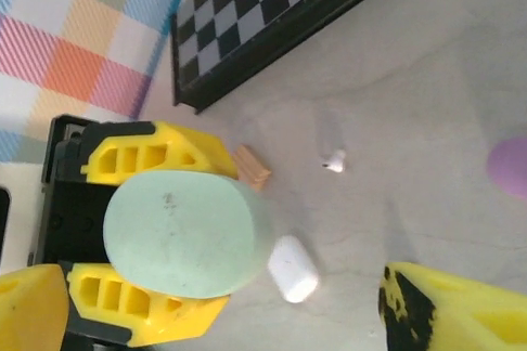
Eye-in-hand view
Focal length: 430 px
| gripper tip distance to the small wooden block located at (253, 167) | 40 cm. |
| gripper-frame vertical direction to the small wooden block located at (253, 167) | Down. |
